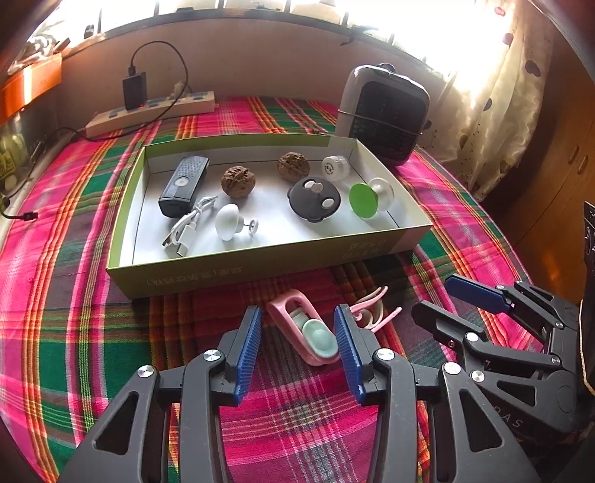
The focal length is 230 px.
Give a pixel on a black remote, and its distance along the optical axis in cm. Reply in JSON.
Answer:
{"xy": [182, 186], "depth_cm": 15.9}

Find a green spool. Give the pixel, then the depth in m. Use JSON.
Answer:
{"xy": [366, 199], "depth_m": 0.193}

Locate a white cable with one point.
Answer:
(186,230)

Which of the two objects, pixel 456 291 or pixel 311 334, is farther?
pixel 456 291

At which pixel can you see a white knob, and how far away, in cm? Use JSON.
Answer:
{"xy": [229, 221], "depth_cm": 14.8}

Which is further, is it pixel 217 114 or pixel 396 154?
pixel 217 114

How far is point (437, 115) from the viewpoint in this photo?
1.820 feet

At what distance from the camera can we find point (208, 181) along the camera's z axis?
20.1cm

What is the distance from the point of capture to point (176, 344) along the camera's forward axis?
0.11 m

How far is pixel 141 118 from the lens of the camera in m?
0.27

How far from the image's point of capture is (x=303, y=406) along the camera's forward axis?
107 millimetres

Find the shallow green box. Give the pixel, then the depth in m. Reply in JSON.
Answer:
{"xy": [260, 262], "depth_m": 0.133}

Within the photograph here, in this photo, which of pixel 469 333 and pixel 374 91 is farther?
pixel 374 91

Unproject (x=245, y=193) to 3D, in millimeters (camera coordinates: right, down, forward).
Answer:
(-44, -51, 187)

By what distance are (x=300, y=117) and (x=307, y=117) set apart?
0.01 metres

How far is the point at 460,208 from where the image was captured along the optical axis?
285mm

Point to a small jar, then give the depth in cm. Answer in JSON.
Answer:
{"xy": [335, 167], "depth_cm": 21.9}

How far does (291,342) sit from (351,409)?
0.06 m

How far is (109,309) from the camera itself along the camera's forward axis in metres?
0.11

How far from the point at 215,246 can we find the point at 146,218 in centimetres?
7.1

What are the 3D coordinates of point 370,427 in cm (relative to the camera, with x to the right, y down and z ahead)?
(4.3, 10.4, 10.2)

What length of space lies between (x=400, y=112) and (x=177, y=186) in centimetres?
26.6

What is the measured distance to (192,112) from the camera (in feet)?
1.02
